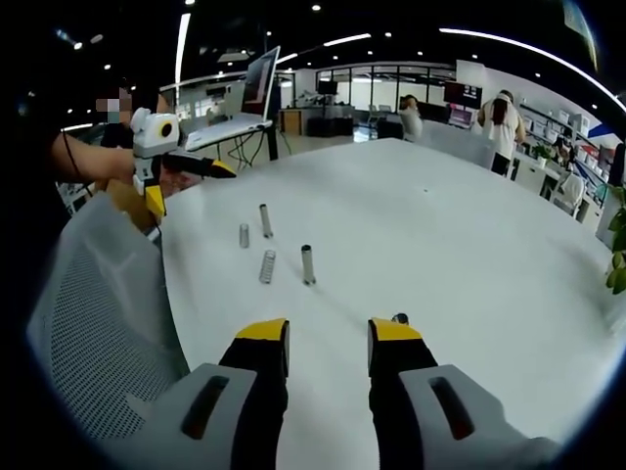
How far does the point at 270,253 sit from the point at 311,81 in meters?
6.577

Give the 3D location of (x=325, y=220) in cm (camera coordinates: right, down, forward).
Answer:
(0.6, -1.8, 37.8)

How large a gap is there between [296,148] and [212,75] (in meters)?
3.563

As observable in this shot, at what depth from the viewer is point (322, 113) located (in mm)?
4576

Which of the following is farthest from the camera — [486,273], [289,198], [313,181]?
[313,181]

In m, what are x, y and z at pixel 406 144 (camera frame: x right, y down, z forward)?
(0.461, -0.473, 1.001)

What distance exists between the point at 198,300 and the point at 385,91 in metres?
6.394

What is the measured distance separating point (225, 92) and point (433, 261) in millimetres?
6089

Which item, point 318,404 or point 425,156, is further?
point 425,156

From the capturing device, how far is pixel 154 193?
0.184 meters

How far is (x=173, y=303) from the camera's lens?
8.60 inches

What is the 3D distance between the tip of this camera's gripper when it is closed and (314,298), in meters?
0.116

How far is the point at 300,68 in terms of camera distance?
479.4 centimetres

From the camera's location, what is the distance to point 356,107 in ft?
17.556

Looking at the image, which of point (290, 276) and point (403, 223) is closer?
point (290, 276)

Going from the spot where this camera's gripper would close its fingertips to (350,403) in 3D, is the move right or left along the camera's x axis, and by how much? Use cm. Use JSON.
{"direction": "right", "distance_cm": 2.1}

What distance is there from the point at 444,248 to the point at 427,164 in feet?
1.773

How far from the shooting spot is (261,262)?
290mm

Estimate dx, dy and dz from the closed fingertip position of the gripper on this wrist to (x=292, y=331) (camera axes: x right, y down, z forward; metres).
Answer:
(-0.035, 0.046, 0.077)

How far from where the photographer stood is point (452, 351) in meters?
0.166

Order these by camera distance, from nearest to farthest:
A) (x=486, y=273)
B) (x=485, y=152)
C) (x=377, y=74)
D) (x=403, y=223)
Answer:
(x=486, y=273)
(x=403, y=223)
(x=485, y=152)
(x=377, y=74)

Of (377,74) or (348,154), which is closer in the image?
(348,154)

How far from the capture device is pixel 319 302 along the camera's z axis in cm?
23.5

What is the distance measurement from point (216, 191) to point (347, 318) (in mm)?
476

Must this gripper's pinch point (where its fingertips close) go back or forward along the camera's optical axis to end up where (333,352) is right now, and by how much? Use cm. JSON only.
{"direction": "forward", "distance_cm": 5.7}

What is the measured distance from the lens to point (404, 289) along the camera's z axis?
24.5 centimetres

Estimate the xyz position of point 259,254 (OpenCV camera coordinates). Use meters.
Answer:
(-0.095, 0.035, 0.305)
